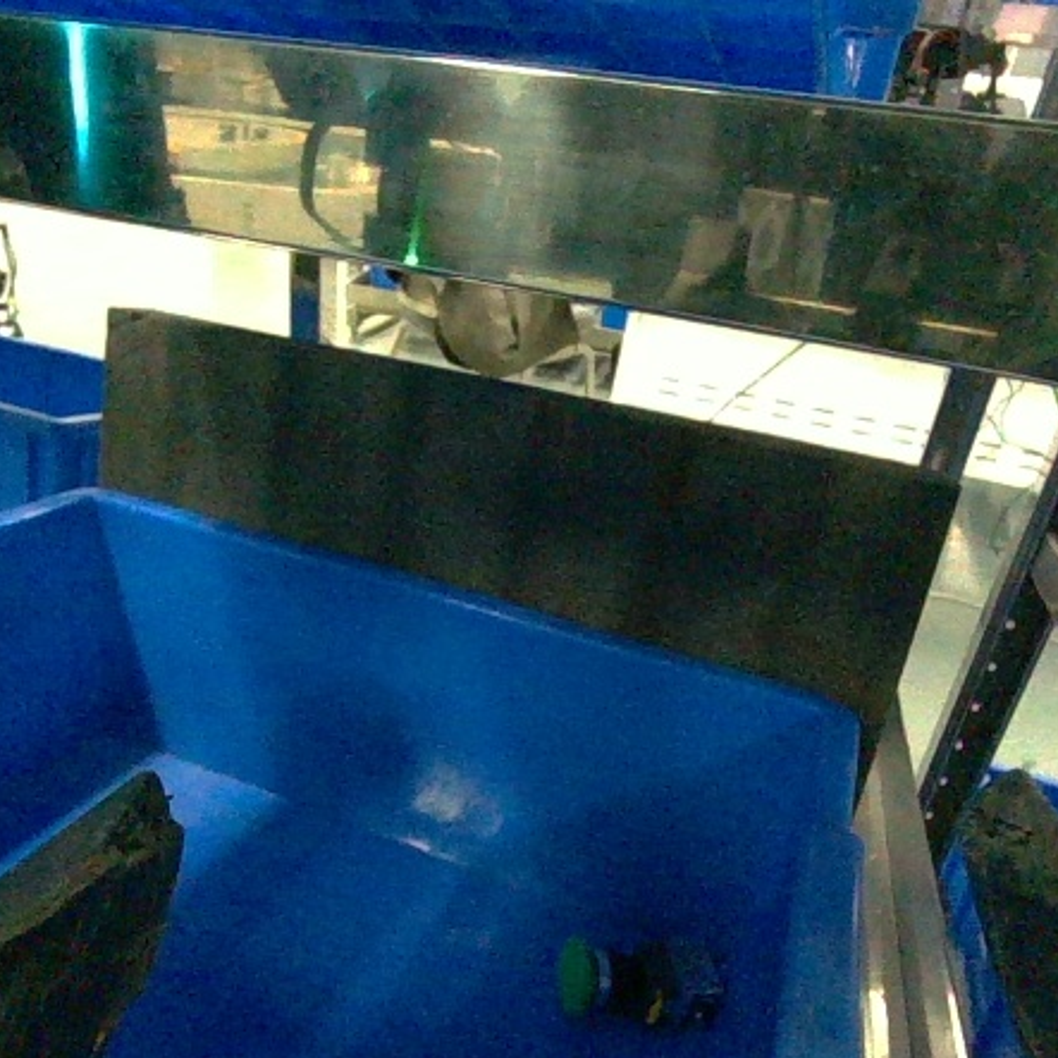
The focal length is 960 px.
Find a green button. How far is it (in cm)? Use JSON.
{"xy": [626, 980], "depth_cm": 47.1}
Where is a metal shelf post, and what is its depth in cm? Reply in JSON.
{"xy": [1020, 648], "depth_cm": 85.9}
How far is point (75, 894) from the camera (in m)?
0.080
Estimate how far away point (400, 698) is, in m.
0.549
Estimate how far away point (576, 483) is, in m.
0.496
